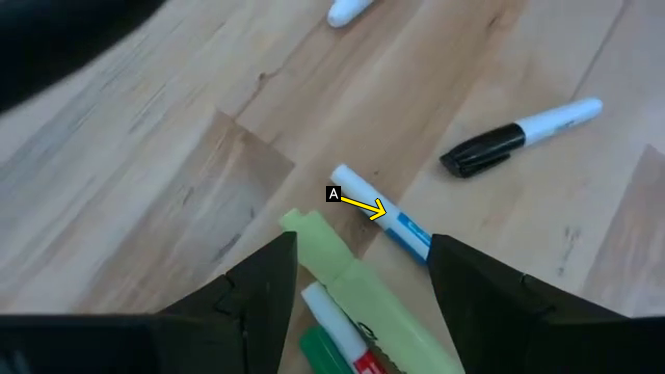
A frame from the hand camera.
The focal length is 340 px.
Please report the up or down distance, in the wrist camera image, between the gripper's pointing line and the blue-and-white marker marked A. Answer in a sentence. Shift 0.1in up to line up.
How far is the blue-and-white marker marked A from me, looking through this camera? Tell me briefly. Roughly 5.2in.
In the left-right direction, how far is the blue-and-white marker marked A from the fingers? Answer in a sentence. That's 0.3in right.
